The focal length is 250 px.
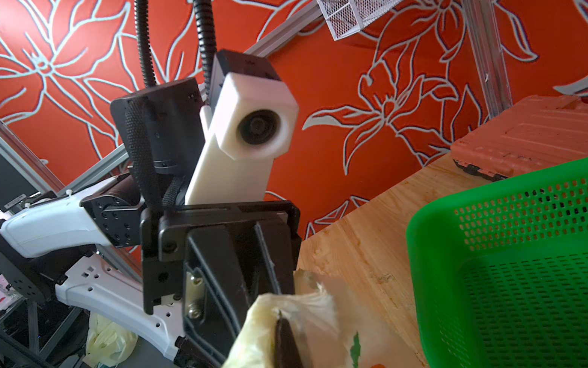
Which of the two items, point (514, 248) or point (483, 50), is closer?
point (514, 248)

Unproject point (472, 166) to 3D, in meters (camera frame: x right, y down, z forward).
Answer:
(0.350, -0.031, 0.526)

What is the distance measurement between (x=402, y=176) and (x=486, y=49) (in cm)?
32.0

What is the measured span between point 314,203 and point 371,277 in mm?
273

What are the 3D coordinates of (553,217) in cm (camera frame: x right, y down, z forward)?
(34.0, 4.2, 35.8)

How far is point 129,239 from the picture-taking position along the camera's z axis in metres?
0.254

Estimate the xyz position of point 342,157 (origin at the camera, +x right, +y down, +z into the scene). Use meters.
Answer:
(0.125, -0.066, 0.678)

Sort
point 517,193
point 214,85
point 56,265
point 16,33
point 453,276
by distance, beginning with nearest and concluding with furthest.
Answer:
point 214,85
point 56,265
point 517,193
point 453,276
point 16,33

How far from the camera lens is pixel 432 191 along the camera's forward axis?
578mm

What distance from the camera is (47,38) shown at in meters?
0.488

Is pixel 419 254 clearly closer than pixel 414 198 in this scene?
Yes

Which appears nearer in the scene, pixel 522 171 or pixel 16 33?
pixel 522 171

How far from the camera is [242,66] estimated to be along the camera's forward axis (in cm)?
12.9

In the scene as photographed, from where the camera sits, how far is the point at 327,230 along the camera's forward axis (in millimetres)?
662

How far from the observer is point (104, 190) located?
0.817ft

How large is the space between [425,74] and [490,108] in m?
0.204

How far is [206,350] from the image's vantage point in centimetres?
12.4

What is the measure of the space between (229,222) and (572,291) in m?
0.412

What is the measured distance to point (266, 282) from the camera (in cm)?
13.0

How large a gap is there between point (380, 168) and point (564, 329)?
459 millimetres

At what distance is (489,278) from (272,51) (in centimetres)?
53.6

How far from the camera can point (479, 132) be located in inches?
21.85

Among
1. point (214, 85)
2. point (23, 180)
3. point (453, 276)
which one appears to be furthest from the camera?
point (23, 180)
